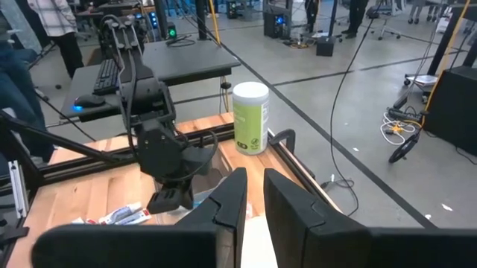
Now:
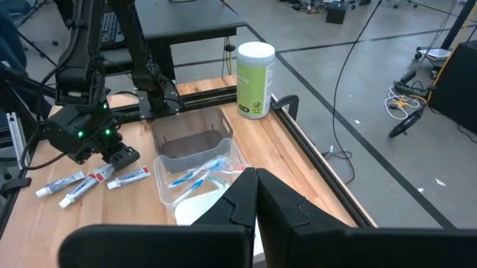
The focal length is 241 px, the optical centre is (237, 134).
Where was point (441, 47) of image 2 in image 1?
[428, 73]
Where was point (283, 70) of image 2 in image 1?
[279, 103]
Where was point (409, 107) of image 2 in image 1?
[405, 132]
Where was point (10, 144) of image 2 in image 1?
[10, 192]
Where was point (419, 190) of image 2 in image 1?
[427, 216]
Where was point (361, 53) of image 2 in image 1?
[352, 82]
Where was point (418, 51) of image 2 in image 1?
[406, 78]
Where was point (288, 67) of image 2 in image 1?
[284, 99]
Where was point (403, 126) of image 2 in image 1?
[402, 151]
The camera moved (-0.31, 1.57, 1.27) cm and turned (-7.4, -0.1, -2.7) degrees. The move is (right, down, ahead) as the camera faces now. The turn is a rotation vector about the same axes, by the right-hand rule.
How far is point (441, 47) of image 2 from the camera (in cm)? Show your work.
Same point in image 1: (428, 73)
Lens distortion: small
With the camera's turn undone = (428, 73) rotated by (7.4, 0.1, 2.7) degrees = (440, 48)
Disparity in x = 440 - 441 = -1 px, too small to triangulate
Estimated depth: about 223.1 cm
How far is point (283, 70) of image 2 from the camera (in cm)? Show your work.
Same point in image 1: (279, 103)
Lens distortion: small
With the camera's turn undone = (279, 103) rotated by (7.4, 0.1, 2.7) degrees = (283, 73)
Disparity in y = 73 - 70 = 3 px, too small to triangulate
Estimated depth: about 238.5 cm
